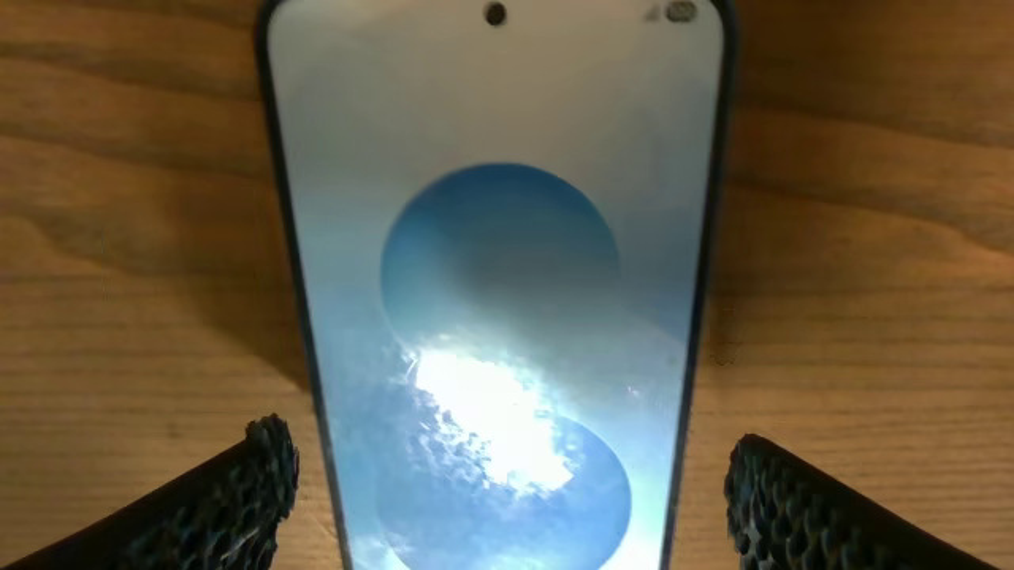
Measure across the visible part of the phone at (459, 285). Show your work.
Real span ≈ 7.7 cm
Edge pixels: (297, 285), (704, 285)
Apparent span = 704 - 297 = 407 px
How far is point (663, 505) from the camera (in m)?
0.117
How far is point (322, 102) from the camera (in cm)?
8.4
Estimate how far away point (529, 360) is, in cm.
10.0
